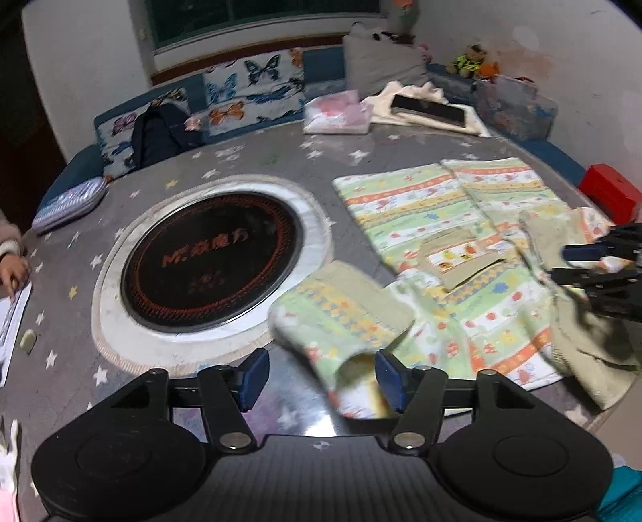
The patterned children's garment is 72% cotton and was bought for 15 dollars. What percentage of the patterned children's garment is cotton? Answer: The garment is 72% cotton.
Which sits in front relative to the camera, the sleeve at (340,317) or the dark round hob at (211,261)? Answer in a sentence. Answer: When the sleeve at (340,317) and the dark round hob at (211,261) are compared by distance to the camera, the closer is the sleeve.
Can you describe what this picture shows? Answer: A black robotic gripper reaches over a star-patterned surface with a round black panel set in it and a colourful children's garment laid out, with cushions and other items behind.
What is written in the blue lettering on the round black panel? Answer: The lettering is red, not blue; it includes "M.R".
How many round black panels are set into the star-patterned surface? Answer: There is one round black panel.
